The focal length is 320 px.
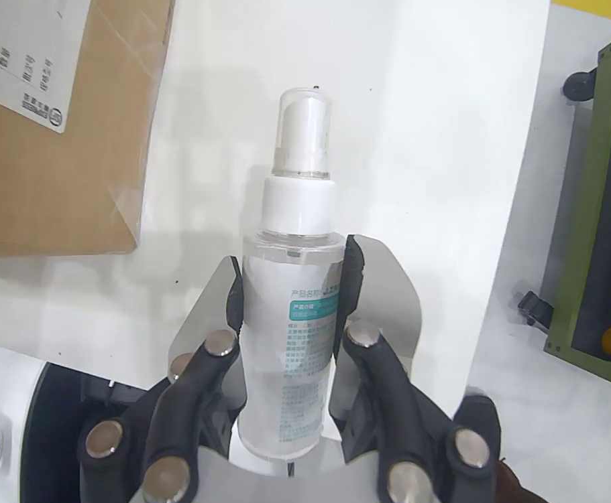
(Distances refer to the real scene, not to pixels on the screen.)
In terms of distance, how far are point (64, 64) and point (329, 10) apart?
0.505ft

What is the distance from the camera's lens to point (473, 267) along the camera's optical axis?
19.8cm

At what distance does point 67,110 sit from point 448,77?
20.7 cm

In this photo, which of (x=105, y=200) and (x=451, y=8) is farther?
(x=451, y=8)

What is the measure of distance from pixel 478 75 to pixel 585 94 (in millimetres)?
854

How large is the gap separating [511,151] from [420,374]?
0.488 ft

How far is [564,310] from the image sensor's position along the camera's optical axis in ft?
2.255

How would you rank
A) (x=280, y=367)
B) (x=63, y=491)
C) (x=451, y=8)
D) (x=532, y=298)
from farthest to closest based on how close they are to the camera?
(x=532, y=298), (x=63, y=491), (x=451, y=8), (x=280, y=367)

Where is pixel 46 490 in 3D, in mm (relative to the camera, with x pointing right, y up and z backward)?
(-483, -445, -521)

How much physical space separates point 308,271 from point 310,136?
45 mm

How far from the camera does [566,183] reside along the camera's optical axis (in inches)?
32.34

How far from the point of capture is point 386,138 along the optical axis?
202 millimetres

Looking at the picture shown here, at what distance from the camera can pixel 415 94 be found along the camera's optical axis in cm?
20.1

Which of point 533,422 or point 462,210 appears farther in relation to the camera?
point 533,422

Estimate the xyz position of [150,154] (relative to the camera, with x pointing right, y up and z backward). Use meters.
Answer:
(-0.105, 0.063, -0.210)

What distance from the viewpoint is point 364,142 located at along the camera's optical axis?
0.202 metres

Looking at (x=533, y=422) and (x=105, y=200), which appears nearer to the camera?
(x=105, y=200)

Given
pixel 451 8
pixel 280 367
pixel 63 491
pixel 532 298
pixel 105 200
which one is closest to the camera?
pixel 280 367

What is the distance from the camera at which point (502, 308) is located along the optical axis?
820mm

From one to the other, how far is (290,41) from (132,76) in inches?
3.84

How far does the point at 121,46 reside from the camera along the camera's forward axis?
0.167m

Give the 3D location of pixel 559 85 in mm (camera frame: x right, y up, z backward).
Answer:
(647, 424, -822)

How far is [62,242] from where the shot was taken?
14.6 centimetres
